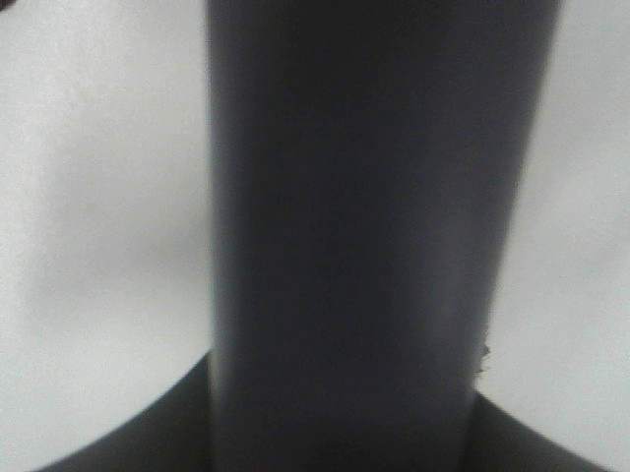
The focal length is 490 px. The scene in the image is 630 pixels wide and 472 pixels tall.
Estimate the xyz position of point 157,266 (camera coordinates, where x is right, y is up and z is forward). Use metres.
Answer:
(-0.039, -0.012, 0.123)

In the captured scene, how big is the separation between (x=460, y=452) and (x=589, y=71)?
0.104 meters

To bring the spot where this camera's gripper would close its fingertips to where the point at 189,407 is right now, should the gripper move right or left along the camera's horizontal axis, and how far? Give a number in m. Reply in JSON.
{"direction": "left", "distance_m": 0.019}

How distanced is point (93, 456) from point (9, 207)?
6.9 centimetres

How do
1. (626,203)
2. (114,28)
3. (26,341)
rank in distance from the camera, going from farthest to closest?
(626,203) > (26,341) > (114,28)

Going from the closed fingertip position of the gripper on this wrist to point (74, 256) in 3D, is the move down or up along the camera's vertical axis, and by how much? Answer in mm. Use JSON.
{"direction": "up", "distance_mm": 23}

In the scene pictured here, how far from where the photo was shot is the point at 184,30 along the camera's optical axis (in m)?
0.102

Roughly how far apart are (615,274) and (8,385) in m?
0.176

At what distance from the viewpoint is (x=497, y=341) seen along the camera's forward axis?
0.158 meters

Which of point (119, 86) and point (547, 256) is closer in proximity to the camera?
point (119, 86)

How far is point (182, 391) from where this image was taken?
81 millimetres

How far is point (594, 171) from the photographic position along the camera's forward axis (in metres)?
0.138

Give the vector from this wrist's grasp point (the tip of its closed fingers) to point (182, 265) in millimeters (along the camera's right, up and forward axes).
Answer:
(-33, 20, 3)

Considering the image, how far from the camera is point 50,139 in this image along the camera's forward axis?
0.105 m

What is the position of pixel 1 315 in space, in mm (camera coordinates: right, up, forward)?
(-75, -23, 119)

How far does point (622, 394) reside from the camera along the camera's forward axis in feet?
0.591

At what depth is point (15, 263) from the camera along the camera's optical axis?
0.115m

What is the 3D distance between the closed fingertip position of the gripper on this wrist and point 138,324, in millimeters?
47

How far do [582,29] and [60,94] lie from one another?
0.120 meters

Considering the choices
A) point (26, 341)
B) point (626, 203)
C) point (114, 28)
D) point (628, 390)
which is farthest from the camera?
point (628, 390)

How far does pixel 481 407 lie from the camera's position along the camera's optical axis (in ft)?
0.252

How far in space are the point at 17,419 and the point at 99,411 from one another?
2.1cm

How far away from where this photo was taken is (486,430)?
0.070 m

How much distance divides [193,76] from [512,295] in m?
0.111

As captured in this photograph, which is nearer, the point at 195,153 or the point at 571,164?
the point at 195,153

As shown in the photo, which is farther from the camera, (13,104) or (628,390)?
(628,390)

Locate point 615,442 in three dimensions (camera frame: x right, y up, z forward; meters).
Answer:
(0.116, -0.087, 0.192)
